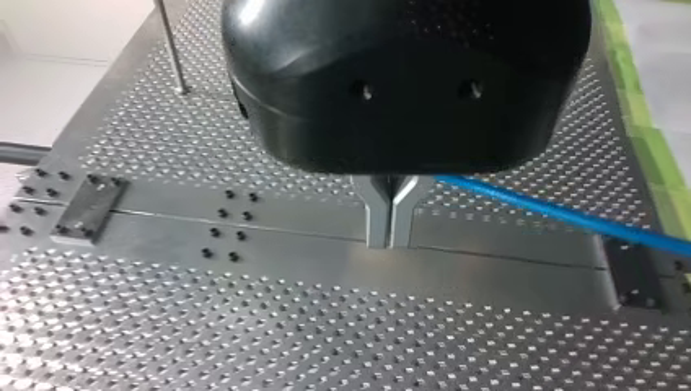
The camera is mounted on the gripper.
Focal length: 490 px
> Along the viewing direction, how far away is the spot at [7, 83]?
179.9 cm.
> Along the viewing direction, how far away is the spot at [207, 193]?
61.5 cm.
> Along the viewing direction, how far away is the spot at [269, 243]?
56.7 cm.
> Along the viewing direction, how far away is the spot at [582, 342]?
49.9 cm.
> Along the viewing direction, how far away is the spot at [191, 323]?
50.2 cm.
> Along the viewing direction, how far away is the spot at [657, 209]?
62.1 cm.
